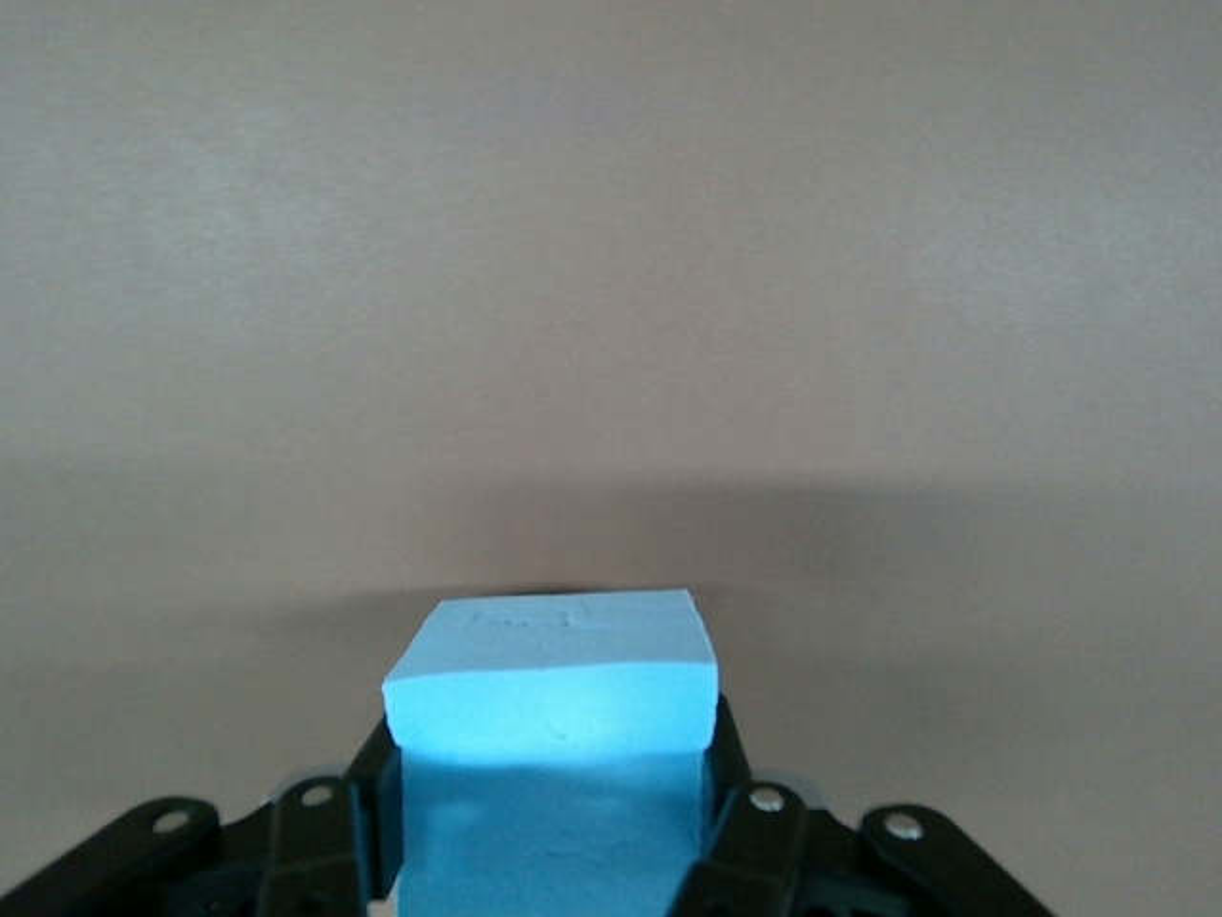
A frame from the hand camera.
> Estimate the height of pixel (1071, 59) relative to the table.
0.0 cm.
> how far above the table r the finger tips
5.0 cm.
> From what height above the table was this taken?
20.7 cm.
